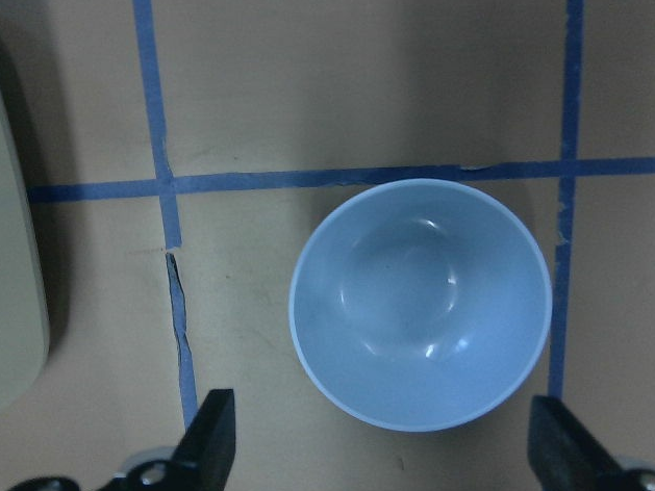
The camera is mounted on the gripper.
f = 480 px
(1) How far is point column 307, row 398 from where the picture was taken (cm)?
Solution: Roughly 32.2 cm.
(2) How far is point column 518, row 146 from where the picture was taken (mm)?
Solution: Roughly 283 mm.
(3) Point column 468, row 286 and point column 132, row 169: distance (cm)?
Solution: Roughly 21.3 cm.
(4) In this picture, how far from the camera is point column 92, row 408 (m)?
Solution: Roughly 0.325 m.
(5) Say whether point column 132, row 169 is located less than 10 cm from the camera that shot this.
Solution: No.
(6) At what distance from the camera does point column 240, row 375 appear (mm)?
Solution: Roughly 318 mm.
